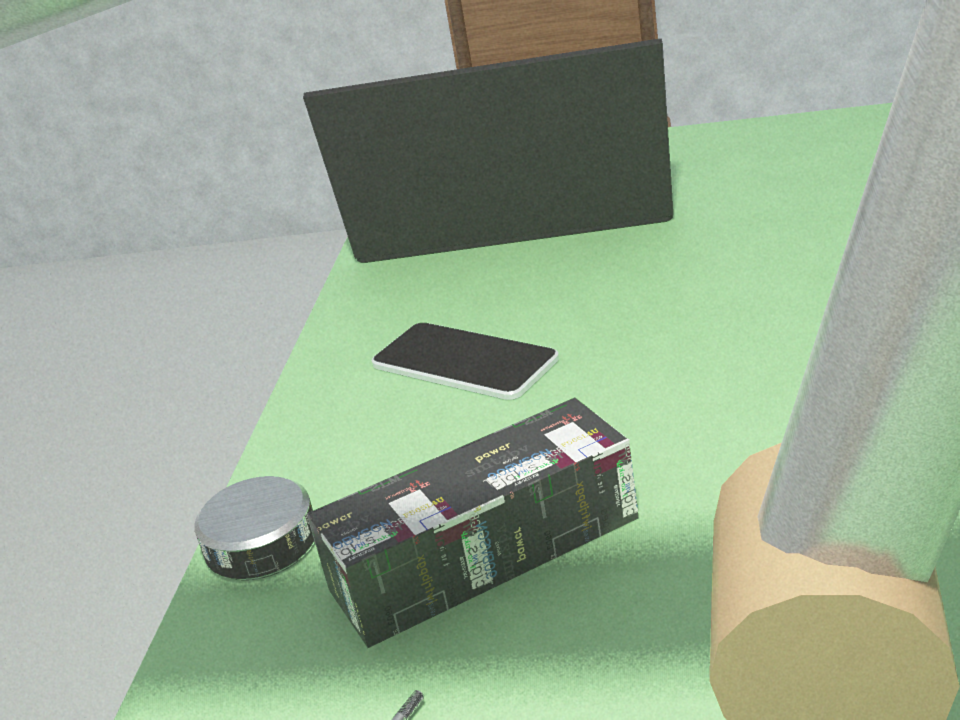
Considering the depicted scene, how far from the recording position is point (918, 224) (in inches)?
14.97

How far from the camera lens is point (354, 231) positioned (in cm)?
127.1

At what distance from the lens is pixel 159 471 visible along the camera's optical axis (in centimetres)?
256.5

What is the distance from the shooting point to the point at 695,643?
0.753 meters

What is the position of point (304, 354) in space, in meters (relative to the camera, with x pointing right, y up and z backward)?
(-0.164, 0.005, -1.152)

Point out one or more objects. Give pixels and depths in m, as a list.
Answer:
- box (473, 518): 0.794 m
- can (255, 528): 0.869 m

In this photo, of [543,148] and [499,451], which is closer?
[499,451]

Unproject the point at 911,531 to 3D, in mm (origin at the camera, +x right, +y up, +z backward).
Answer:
(152, -61, -434)

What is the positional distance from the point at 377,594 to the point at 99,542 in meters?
1.748

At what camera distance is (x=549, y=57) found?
112.6 cm

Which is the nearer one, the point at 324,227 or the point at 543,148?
the point at 543,148

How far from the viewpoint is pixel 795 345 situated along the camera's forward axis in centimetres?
102.6

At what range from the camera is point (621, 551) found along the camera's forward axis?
83.8cm

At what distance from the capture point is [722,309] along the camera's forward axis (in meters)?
1.097

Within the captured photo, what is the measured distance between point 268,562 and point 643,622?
269 millimetres

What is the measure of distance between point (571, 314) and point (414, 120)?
240 millimetres

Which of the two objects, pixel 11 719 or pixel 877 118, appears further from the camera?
pixel 11 719

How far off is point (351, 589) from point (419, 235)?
57.5cm
